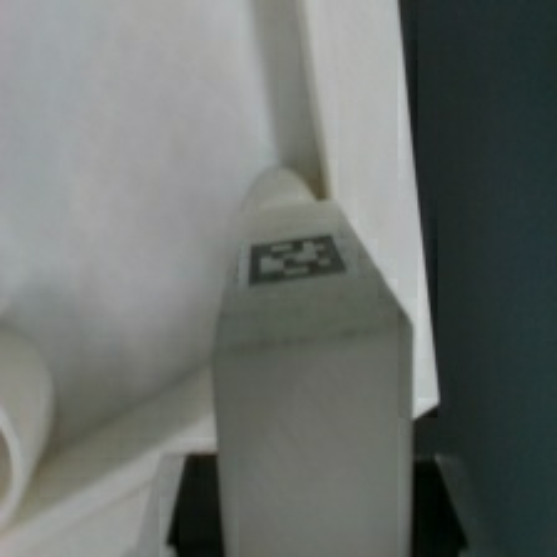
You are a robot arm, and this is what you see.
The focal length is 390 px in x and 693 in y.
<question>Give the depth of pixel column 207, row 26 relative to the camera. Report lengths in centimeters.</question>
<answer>It's 14.0cm away.</answer>
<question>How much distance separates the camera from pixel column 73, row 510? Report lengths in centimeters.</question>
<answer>That's 14.3cm.</answer>
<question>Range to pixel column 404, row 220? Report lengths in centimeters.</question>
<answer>Roughly 13.1cm.</answer>
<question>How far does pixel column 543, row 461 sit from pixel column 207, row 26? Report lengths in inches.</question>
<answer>About 7.4in.</answer>
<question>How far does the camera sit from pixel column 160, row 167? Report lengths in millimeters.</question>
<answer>I'd say 148mm.</answer>
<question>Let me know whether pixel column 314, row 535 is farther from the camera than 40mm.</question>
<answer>Yes.</answer>
